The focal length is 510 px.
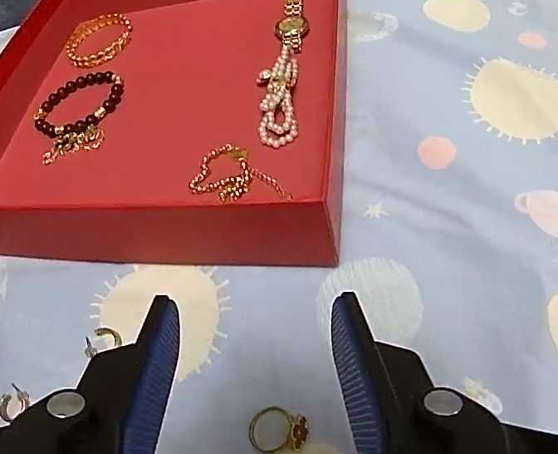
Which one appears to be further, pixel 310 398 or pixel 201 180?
pixel 201 180

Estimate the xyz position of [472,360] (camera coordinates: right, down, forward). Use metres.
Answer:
(0.080, 0.056, 0.195)

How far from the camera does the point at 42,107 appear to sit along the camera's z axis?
33.3 centimetres

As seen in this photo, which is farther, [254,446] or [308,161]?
[308,161]

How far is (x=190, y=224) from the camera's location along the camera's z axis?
21.0 centimetres

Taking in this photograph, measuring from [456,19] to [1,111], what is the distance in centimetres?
32.5

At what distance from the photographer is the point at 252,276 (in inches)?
9.33

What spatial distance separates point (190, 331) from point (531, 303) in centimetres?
15.1

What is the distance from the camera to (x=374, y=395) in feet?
0.289

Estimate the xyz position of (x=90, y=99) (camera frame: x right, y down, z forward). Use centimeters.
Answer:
(-13.2, -8.8, 33.5)

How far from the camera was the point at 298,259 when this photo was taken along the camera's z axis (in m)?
0.227

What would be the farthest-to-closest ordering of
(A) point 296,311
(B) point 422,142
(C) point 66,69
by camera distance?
(C) point 66,69 > (B) point 422,142 > (A) point 296,311

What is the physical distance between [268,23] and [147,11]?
11.6 cm

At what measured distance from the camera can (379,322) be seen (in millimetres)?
214

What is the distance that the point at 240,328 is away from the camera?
0.224 meters

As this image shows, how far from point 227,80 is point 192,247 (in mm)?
134

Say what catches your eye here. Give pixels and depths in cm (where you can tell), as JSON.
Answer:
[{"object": "gold ring", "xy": [278, 430]}, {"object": "red tray", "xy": [137, 233], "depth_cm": 22.4}]

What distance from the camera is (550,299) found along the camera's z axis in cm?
19.7
